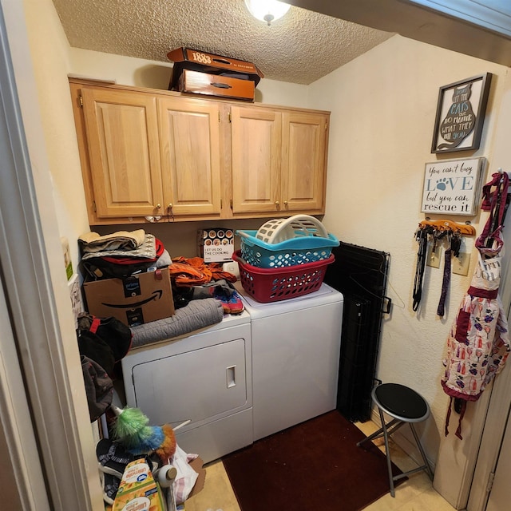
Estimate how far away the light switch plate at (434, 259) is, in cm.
142.0
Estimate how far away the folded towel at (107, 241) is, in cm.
129.2
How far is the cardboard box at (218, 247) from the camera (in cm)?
208.0
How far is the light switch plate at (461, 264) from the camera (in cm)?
129.7
